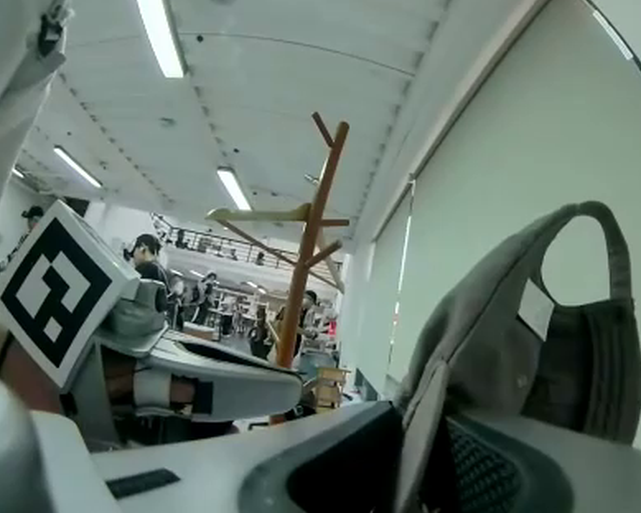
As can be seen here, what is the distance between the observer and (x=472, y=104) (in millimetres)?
1144

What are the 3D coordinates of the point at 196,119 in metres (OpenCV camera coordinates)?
(-1.398, -1.449, 2.615)

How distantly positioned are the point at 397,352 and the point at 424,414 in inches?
64.99

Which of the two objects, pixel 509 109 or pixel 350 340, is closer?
pixel 509 109

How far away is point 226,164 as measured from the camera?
3.360 meters

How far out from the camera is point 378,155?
245.9 centimetres

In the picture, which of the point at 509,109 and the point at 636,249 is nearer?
the point at 636,249

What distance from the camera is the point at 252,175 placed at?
349.0 cm

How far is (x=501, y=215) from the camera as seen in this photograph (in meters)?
0.714

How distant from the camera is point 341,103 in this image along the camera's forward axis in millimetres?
1978

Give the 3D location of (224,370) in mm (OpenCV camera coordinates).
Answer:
(-61, 66, 147)

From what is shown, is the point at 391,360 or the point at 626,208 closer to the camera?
the point at 626,208

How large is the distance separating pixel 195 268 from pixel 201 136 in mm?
2964

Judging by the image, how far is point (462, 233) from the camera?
998 mm

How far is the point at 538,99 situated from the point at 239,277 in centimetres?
520.0

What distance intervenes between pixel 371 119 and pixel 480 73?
3.742 feet

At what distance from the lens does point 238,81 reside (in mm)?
2026

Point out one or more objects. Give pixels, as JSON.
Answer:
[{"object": "pale tag", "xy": [531, 309]}]
